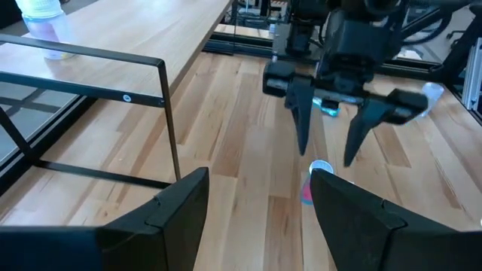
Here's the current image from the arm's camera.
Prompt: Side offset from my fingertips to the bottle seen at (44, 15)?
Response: left by 201 millimeters

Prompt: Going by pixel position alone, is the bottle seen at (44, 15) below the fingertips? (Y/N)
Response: N

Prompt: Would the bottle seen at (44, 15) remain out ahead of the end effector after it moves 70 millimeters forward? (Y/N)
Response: Y

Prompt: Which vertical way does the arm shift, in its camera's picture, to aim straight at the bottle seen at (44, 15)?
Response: up

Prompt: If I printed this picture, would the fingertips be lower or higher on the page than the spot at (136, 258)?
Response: higher

